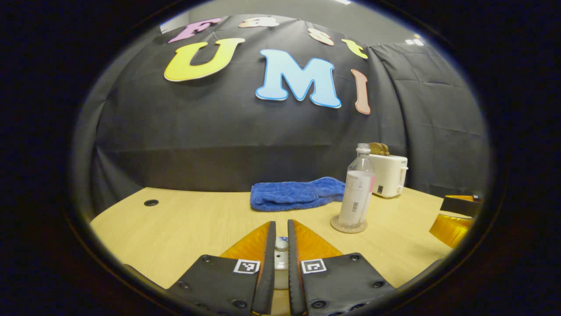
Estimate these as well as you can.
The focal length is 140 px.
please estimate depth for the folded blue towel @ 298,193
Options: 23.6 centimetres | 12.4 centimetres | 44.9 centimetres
44.9 centimetres
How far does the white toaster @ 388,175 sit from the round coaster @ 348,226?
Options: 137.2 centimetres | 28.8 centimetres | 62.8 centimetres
28.8 centimetres
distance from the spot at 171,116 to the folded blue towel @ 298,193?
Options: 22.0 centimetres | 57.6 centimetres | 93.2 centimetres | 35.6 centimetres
57.6 centimetres
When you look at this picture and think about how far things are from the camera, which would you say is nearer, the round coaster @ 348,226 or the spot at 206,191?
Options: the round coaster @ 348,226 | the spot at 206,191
the round coaster @ 348,226
